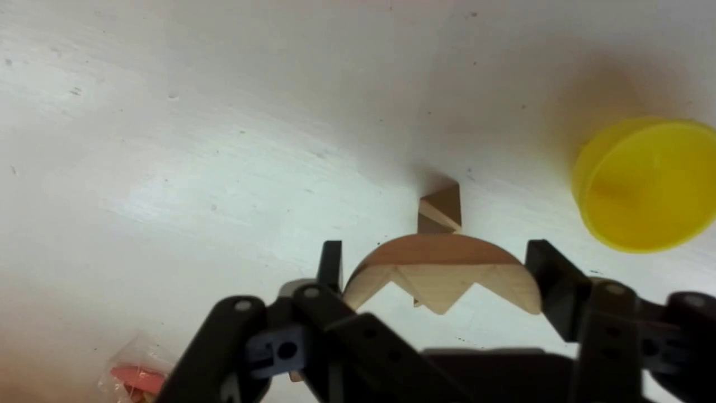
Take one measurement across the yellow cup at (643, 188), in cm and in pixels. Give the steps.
Real size ≈ 5.6 cm
Edge pixels: (643, 117), (643, 252)
Size in pixels = 252 - 117 = 135 px
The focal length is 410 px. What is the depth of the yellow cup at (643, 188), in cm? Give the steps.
Depth = focal length × real size / size in pixels = 410 × 5.6 / 135 = 17.0 cm
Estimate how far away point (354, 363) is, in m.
0.087
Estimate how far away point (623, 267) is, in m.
0.221
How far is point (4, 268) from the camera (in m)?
0.270
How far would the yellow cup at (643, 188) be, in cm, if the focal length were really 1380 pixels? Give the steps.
Depth = focal length × real size / size in pixels = 1380 × 5.6 / 135 = 57.2 cm
